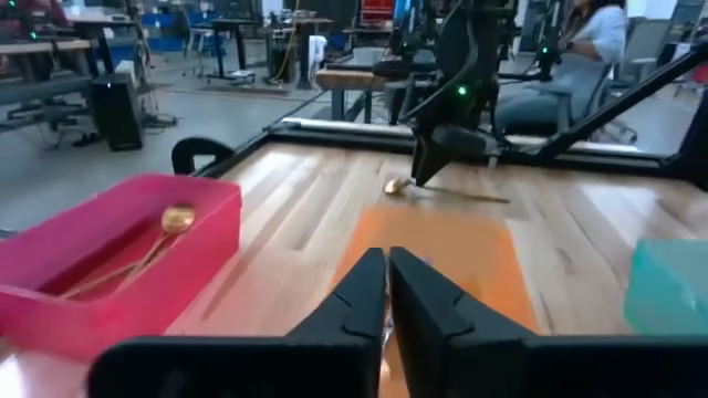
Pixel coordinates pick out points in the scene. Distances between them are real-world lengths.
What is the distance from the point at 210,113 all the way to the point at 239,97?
0.83m

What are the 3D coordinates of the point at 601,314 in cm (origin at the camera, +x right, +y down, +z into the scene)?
(21.2, 9.7, 30.7)

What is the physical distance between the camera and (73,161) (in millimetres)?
2844

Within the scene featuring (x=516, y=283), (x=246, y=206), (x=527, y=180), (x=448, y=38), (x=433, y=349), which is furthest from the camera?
(x=527, y=180)

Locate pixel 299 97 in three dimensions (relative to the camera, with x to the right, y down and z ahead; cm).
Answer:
(-77.8, -142.6, 488.4)

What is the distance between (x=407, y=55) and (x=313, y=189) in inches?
56.87

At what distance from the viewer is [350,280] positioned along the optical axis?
0.08m

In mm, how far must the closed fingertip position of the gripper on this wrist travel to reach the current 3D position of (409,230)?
230

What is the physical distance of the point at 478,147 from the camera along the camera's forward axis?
40.0 cm

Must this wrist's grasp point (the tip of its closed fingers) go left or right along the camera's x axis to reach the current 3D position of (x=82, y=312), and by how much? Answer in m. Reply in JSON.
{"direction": "left", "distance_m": 0.175}

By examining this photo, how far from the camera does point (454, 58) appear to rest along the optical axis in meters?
0.37

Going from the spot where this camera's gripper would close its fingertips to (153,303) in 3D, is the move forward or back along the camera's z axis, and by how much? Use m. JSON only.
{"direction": "forward", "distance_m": 0.143}

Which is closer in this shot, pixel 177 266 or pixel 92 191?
pixel 177 266

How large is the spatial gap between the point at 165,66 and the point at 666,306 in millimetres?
6139

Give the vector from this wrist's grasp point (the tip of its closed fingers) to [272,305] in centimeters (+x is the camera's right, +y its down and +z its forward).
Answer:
(-8.2, 7.0, 19.9)

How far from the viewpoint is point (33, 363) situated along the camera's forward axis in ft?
0.82

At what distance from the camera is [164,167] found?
9.164 feet

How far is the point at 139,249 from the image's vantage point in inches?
14.42

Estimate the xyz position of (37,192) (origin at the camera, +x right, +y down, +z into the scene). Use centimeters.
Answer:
(-212.0, -6.3, 235.4)

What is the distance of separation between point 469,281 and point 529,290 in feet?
0.18

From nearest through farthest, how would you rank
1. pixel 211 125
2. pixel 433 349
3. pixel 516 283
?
pixel 433 349 → pixel 516 283 → pixel 211 125

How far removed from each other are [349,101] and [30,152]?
2927 mm

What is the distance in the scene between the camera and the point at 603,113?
1.885ft

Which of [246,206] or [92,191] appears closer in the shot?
[246,206]

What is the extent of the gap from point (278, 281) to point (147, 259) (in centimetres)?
12.1

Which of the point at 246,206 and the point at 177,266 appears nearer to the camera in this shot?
the point at 177,266

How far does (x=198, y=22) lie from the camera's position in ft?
15.81
